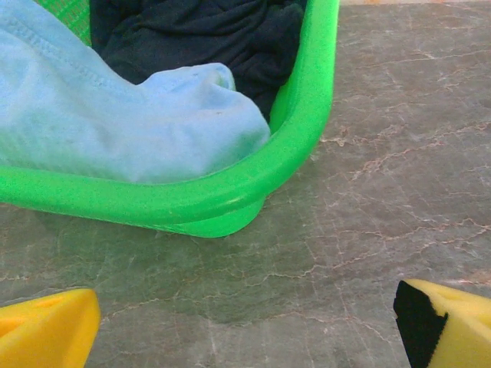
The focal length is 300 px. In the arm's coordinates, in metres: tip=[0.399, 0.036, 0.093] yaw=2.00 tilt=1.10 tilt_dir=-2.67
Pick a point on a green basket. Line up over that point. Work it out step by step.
Green basket: at (230, 200)
Where the gripper would land: (260, 342)
Offset right in the picture ≈ -0.005 m
Offset up in the picture ≈ 0.028 m
Picture right, in the arm's axes = (cos(yaw), sin(yaw)) = (cos(2.00), sin(2.00)) = (-0.416, 0.909)
Picture up, in the arm's axes = (-sin(yaw), cos(yaw)) = (-0.909, -0.416)
Move = offset right × picture right + offset up × picture up = -0.005 × (-0.416, 0.909) + 0.028 × (-0.909, -0.416) = (-0.023, -0.016) m
Target = tip + move = (0.399, 0.036) + (-0.023, -0.016) = (0.376, 0.020) m
Distance to move = √((-0.023)² + (-0.016)²) = 0.028 m
Lined up to begin with (within 0.02 m)? 0.028 ≥ 0.02, so no
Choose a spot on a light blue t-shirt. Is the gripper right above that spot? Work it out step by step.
Light blue t-shirt: at (116, 123)
Where the gripper would land: (260, 342)
Offset right in the picture ≈ -0.073 m
Offset up in the picture ≈ 0.100 m
Picture right, in the arm's axes = (cos(yaw), sin(yaw)) = (cos(2.00), sin(2.00)) = (-0.416, 0.909)
Picture up, in the arm's axes = (-sin(yaw), cos(yaw)) = (-0.909, -0.416)
Move = offset right × picture right + offset up × picture up = -0.073 × (-0.416, 0.909) + 0.100 × (-0.909, -0.416) = (-0.061, -0.108) m
Target = tip + move = (0.399, 0.036) + (-0.061, -0.108) = (0.338, -0.072) m
Distance to move = √((-0.061)² + (-0.108)²) = 0.124 m
Lined up (within 0.02 m)? 0.124 ≥ 0.02, so no
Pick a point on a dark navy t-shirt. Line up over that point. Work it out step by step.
Dark navy t-shirt: at (208, 38)
Where the gripper would land: (260, 342)
Offset right in the picture ≈ -0.039 m
Offset up in the picture ≈ 0.247 m
Picture right, in the arm's axes = (cos(yaw), sin(yaw)) = (cos(2.00), sin(2.00)) = (-0.416, 0.909)
Picture up, in the arm's axes = (-sin(yaw), cos(yaw)) = (-0.909, -0.416)
Move = offset right × picture right + offset up × picture up = -0.039 × (-0.416, 0.909) + 0.247 × (-0.909, -0.416) = (-0.208, -0.138) m
Target = tip + move = (0.399, 0.036) + (-0.208, -0.138) = (0.191, -0.102) m
Distance to move = √((-0.208)² + (-0.138)²) = 0.250 m
Lined up to begin with (within 0.02 m)? 0.250 ≥ 0.02, so no
